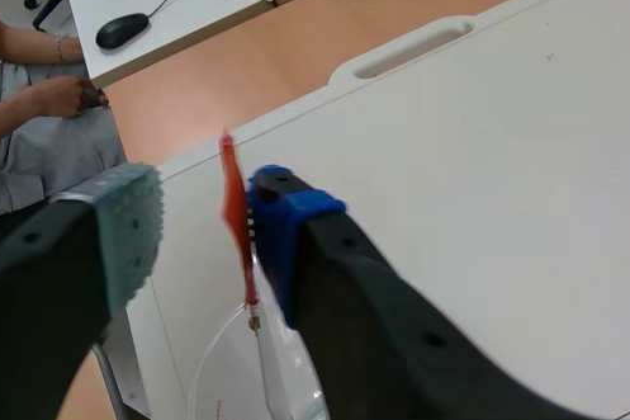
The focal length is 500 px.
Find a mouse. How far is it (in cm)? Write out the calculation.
Pixel: (122, 28)
Endpoints: (98, 45), (144, 14)
Span in pixels = sqrt((144 - 98)^2 + (45 - 14)^2) = 55 px
Actual span ≈ 10.2 cm
Depth = focal length * actual span / span in pixels = 500 * 10.2 / 55 = 92.7 cm
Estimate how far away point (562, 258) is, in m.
0.270
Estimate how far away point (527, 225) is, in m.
0.287
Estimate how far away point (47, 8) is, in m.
2.385
